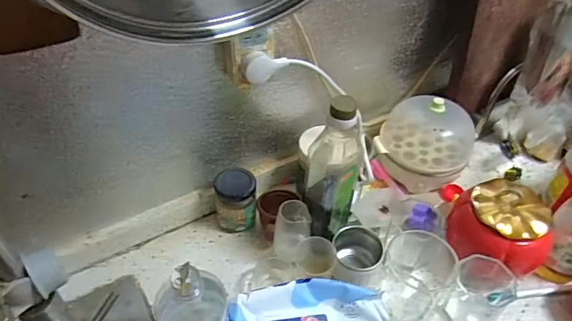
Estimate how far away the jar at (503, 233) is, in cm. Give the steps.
Edges: (445, 227), (551, 227)
Physical span ≈ 14.1 cm
Span in the image = 551 − 445 = 106 px
Focal length ≈ 440 px
Distance = focal length × physical span / span in the image = 440 × 14.1 / 106 = 58.5 cm
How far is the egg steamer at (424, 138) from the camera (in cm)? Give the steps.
Edges: (373, 140), (475, 140)
Physical span ≈ 16.4 cm
Span in the image = 475 − 373 = 102 px
Distance = focal length × physical span / span in the image = 440 × 16.4 / 102 = 70.7 cm
